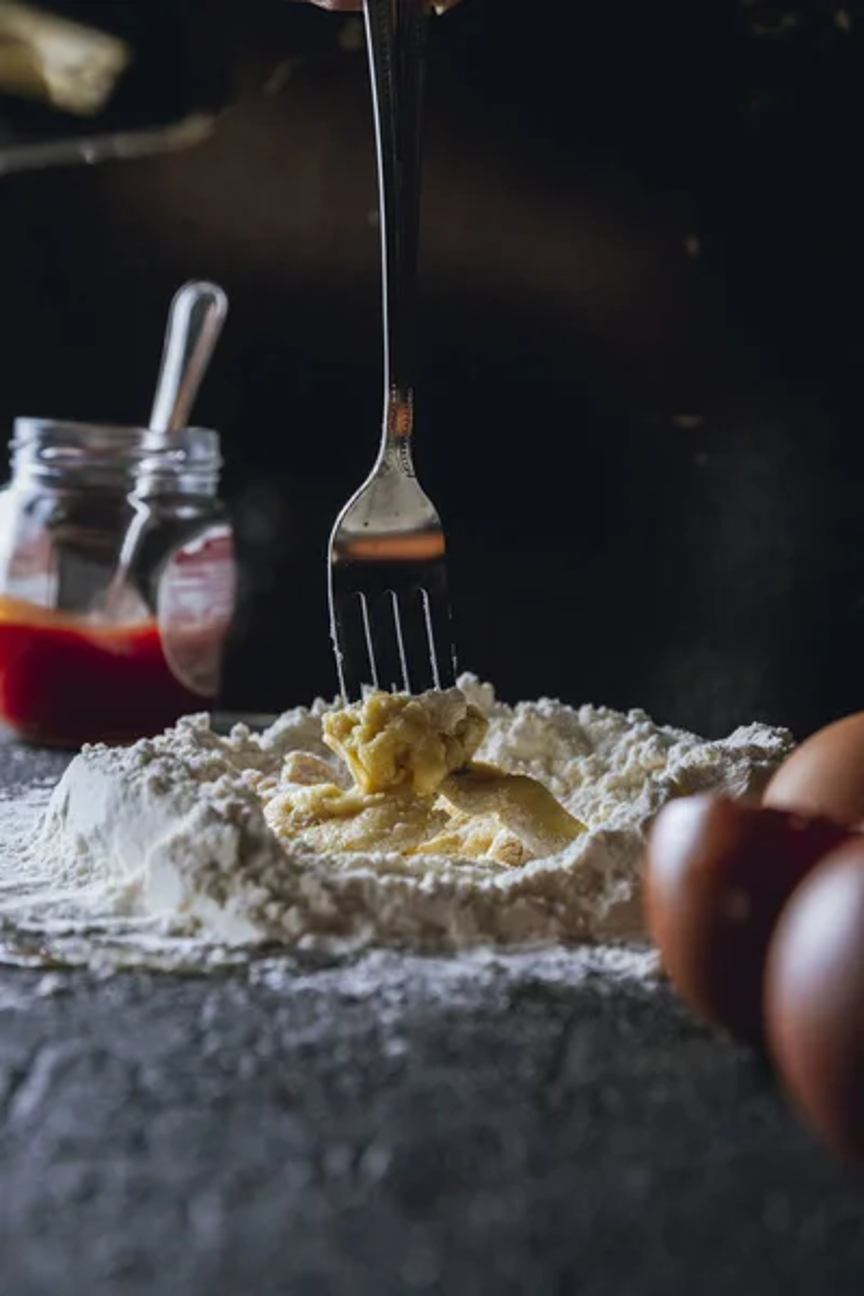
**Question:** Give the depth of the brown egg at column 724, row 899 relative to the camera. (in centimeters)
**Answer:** around 49.8 centimeters

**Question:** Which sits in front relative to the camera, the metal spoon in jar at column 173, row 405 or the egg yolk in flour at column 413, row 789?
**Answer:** the egg yolk in flour

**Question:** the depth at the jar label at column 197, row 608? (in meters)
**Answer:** around 0.795 meters

